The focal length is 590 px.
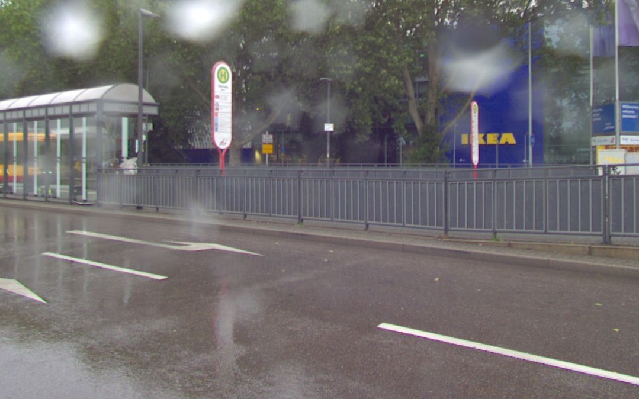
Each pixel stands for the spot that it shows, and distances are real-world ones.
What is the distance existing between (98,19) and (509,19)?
26.0 m

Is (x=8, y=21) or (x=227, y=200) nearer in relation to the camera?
(x=227, y=200)

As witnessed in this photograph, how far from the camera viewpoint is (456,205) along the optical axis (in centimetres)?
854

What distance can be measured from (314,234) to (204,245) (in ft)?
11.1

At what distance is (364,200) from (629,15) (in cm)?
2589

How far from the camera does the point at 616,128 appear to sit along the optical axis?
29.6m

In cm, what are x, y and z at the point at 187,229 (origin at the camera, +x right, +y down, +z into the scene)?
(-252, 56, 1133)

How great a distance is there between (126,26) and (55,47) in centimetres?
1889

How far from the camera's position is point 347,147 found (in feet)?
197

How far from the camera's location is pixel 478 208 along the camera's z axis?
8.39m

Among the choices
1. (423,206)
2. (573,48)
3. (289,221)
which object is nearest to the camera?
(423,206)

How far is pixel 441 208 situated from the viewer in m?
8.69

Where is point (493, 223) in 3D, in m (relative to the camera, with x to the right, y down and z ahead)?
(2.39, 0.31, 8.25)

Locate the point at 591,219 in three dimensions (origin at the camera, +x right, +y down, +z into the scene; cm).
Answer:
(336, 24, 743)

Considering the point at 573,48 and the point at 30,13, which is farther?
the point at 30,13

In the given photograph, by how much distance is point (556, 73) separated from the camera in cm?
3743

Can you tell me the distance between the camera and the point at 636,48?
115 feet

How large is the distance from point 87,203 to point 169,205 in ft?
15.6

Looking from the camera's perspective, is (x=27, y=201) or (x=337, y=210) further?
(x=27, y=201)

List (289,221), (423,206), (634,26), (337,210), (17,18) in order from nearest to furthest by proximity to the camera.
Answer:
(423,206), (337,210), (289,221), (634,26), (17,18)

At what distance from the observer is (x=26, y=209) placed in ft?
51.9

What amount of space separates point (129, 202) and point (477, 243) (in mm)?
8684

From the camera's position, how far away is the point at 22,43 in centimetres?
5476
